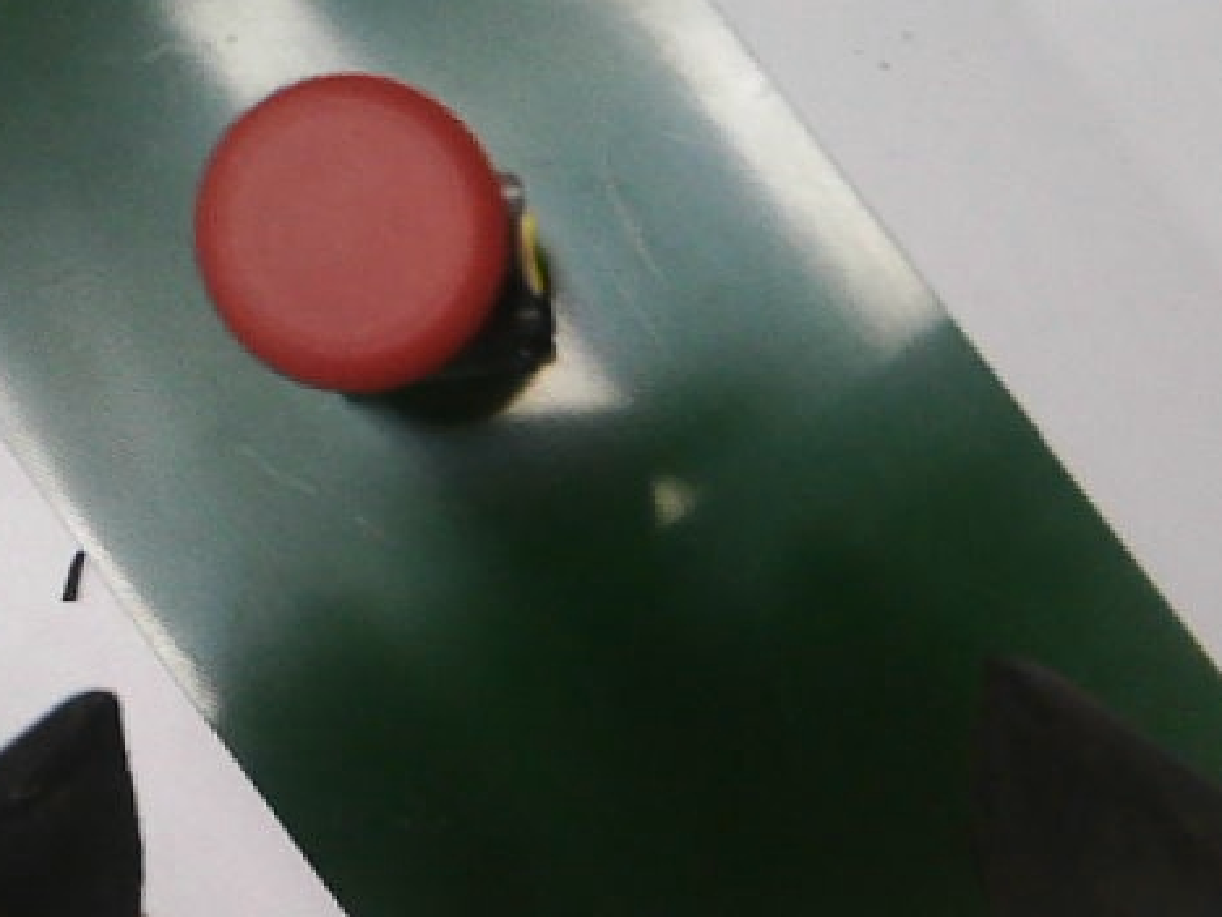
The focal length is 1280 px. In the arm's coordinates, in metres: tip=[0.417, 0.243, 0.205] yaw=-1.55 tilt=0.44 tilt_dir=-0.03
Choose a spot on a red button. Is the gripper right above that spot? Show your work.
Red button: pixel (351, 202)
Going straight down, the gripper lands at: (558, 662)
Offset right in the image: about -0.021 m
Offset up in the image: about 0.054 m
Image right, in the arm's axes = (cos(yaw), sin(yaw)) = (cos(-1.55), sin(-1.55)) = (0.021, -1.000)
Image up, in the arm's axes = (-sin(yaw), cos(yaw)) = (1.000, 0.021)
Move = offset right * image right + offset up * image up = -0.021 * (0.021, -1.000) + 0.054 * (1.000, 0.021) = (0.054, 0.022) m
New position = tip + move = (0.417, 0.243) + (0.054, 0.022) = (0.471, 0.265) m
Length of the move = sqrt(0.054^2 + 0.022^2) = 0.058 m
Lined up (within 0.02 m)? 0.058 >= 0.02, so no
